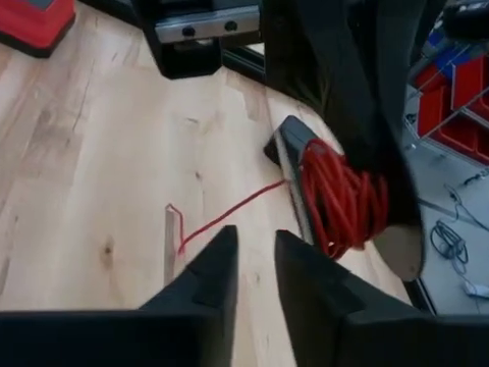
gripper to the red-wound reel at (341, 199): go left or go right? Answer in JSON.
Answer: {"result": "right"}
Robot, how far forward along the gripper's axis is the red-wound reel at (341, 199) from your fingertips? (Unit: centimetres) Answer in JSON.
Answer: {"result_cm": 0.6}
